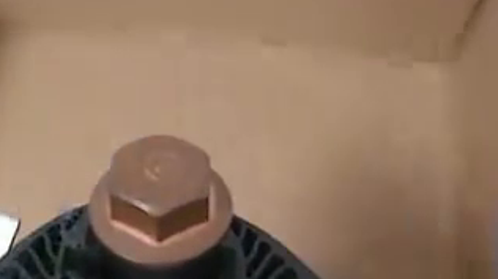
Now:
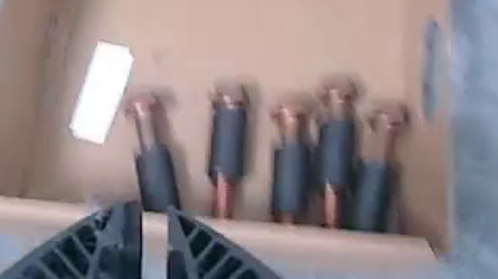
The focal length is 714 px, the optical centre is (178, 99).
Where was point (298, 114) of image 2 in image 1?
out of view
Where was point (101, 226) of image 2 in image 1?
on the gripper
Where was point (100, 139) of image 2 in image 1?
out of view
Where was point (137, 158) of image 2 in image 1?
out of view
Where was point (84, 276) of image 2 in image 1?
on the gripper
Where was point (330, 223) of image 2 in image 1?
out of view
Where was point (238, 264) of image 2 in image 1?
on the gripper
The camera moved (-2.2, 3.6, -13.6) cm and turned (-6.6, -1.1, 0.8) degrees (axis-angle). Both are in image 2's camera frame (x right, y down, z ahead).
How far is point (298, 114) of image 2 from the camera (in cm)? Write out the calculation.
Same point in image 1: out of view, so can't triangulate
Estimated depth ≈ 34.0 cm
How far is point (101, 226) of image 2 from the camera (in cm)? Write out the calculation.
Same point in image 1: it moves with the camera, so can't triangulate
Estimated depth ≈ 12.1 cm
